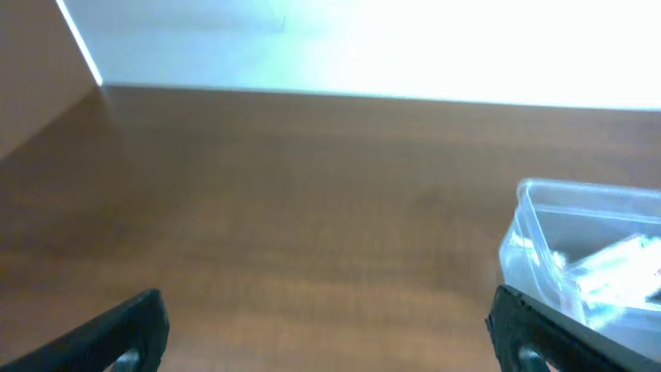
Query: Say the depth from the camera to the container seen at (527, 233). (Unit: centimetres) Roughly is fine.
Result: The depth is 30 centimetres.
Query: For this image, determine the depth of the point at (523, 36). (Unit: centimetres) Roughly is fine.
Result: 57 centimetres or so.
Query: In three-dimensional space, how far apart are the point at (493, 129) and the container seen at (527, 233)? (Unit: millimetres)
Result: Around 327 millimetres.
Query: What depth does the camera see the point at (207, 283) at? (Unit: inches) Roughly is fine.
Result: 14 inches, roughly.
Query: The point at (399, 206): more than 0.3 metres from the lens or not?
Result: yep
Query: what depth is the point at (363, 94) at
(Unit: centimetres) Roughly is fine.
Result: 67 centimetres.
